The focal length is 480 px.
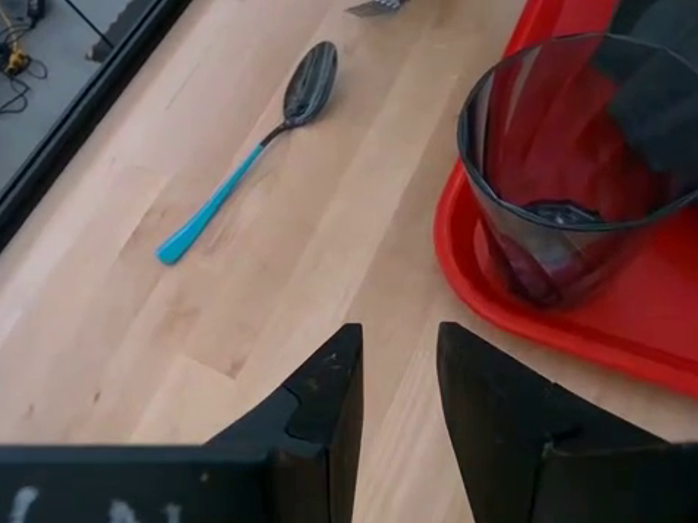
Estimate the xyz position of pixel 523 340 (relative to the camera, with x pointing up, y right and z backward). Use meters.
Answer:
(-0.042, 0.094, -0.253)

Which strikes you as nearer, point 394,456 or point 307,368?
point 307,368

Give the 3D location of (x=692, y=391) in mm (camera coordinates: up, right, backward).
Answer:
(-57, 152, -205)

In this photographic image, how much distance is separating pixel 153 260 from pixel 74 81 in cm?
199.7

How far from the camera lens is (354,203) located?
0.321 meters

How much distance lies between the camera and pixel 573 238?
0.534 ft

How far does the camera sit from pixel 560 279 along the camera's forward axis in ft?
0.677

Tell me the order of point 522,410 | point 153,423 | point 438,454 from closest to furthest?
point 522,410 → point 438,454 → point 153,423

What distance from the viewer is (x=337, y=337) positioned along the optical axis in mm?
97

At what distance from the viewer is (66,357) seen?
328mm

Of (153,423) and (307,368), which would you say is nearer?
(307,368)

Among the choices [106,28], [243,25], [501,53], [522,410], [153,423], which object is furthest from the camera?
[106,28]

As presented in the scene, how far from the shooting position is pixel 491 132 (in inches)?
8.17

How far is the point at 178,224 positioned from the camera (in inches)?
13.99

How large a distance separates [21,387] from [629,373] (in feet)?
1.226

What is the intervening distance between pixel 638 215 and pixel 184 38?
0.422 meters

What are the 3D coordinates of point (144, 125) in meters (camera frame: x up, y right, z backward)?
(0.118, -0.177, -0.415)

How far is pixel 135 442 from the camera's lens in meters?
0.295

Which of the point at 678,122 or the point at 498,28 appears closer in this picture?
the point at 678,122

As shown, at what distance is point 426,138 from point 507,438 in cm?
28.4

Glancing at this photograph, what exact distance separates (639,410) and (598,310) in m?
0.052

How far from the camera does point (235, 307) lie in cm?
31.0

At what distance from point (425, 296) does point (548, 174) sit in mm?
94
